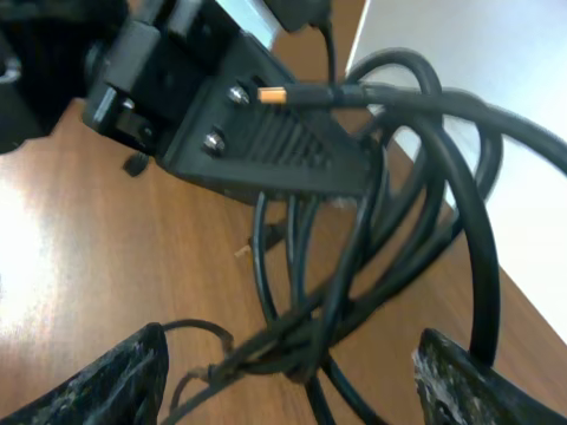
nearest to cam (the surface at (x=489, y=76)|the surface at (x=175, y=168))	The surface at (x=175, y=168).
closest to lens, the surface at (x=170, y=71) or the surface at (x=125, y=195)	The surface at (x=170, y=71).
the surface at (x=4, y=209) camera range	54.4 centimeters.
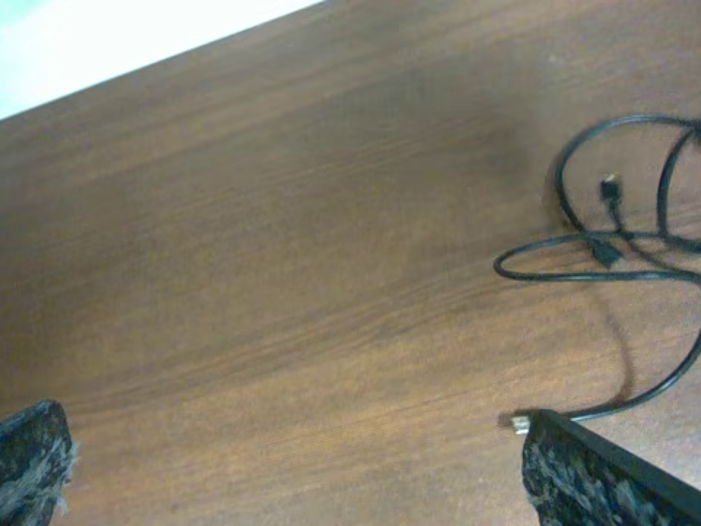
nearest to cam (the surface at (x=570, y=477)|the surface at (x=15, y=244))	The surface at (x=570, y=477).
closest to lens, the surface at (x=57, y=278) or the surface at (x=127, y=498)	The surface at (x=127, y=498).
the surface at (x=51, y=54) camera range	53.6 centimeters.
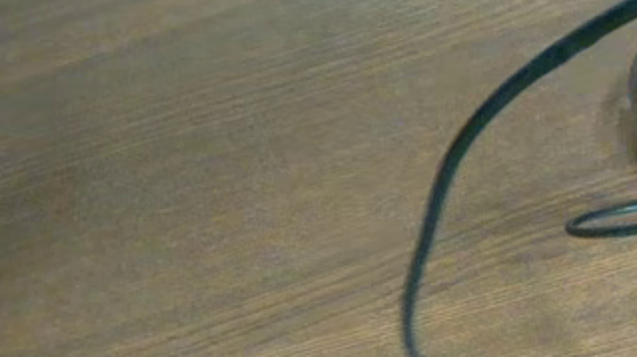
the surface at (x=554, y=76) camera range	45.8 centimeters.
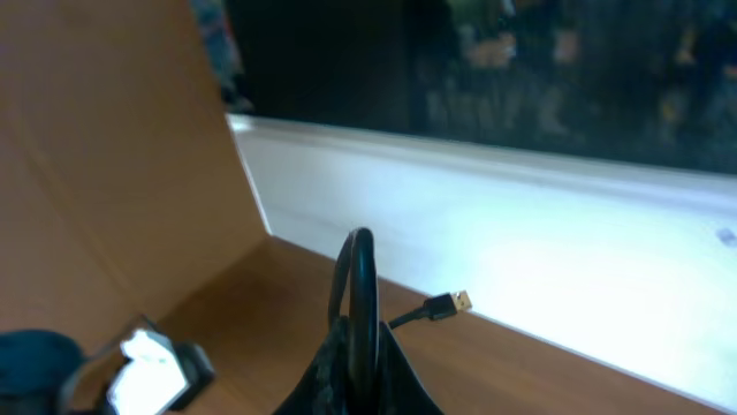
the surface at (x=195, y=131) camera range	96.8 centimeters.
